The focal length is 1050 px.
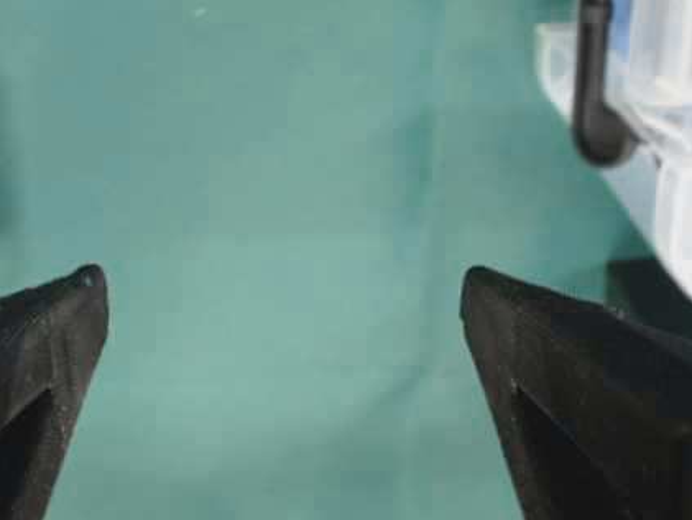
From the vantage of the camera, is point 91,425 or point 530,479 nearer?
point 530,479

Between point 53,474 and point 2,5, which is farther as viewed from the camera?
point 2,5

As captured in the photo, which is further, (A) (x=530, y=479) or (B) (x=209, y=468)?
(B) (x=209, y=468)

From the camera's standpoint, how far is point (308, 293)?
1.489 ft

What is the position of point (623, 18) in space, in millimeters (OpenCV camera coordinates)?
(78, -67, 298)

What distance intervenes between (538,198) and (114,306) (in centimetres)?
18.6

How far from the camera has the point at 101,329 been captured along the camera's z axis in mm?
163

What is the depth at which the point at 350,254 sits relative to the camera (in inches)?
17.60

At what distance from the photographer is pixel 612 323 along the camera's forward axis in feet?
0.43

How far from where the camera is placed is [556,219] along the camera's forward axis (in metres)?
0.45

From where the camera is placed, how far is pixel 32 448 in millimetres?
137

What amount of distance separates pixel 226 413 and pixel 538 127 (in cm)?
18.8

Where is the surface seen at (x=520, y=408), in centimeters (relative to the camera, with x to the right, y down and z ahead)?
(2.3, 2.0, 14.3)

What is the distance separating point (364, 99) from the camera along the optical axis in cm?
41.7

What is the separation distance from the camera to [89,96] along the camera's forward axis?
0.41m

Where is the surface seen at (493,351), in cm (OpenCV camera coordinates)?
(2.1, 1.3, 14.9)

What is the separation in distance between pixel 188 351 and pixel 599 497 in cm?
34.4

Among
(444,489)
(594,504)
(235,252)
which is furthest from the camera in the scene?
(444,489)

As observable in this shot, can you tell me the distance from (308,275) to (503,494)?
0.15 metres

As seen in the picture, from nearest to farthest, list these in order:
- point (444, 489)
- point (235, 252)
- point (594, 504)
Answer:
1. point (594, 504)
2. point (235, 252)
3. point (444, 489)

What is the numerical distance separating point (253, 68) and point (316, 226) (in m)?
0.07

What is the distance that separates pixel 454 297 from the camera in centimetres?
46.1

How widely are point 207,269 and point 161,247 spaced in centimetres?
2.2
